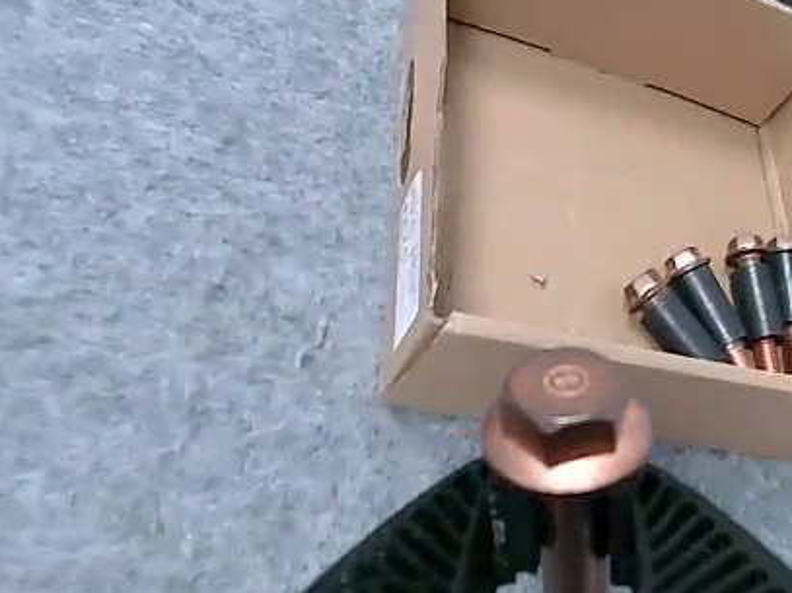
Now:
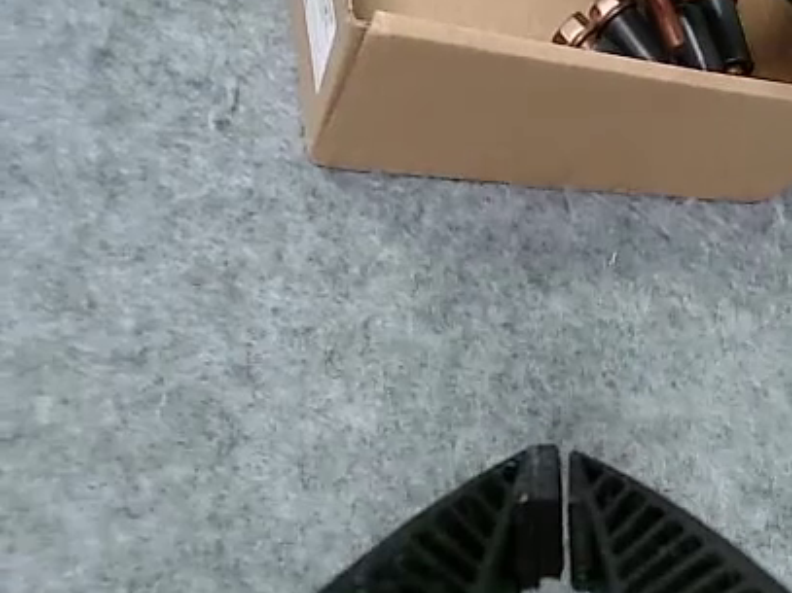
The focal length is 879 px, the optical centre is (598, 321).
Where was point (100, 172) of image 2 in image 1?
[191, 404]
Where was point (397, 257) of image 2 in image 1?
hidden
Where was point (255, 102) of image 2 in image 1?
[341, 338]
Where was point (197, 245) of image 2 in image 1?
[263, 477]
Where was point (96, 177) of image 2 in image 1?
[187, 409]
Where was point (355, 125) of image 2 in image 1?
[421, 384]
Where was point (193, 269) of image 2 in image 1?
[255, 499]
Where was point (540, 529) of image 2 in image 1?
on the gripper
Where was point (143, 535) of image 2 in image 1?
out of view
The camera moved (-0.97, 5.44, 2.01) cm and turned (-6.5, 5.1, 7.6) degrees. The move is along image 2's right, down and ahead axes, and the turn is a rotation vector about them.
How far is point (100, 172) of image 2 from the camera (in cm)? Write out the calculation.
Same point in image 1: (191, 404)
Lens distortion: small
Corrected for the turn = (191, 404) rotated by (6.5, -5.1, -7.6) degrees = (104, 366)
Parallax in y = 366 - 172 = 194 px
Pixels from centre = 366 - 321 = 45 px
Depth = (focal length * move down - pixels from centre * move ahead) / parallax = (879 * 5.44 - 45 * 2.01) / 194 = (4781.76 - 90.45) / 194 = 4691.31 / 194 = 24.2 cm
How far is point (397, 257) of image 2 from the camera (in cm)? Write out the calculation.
Same point in image 1: hidden, so can't triangulate
Depth ≈ 27.7 cm
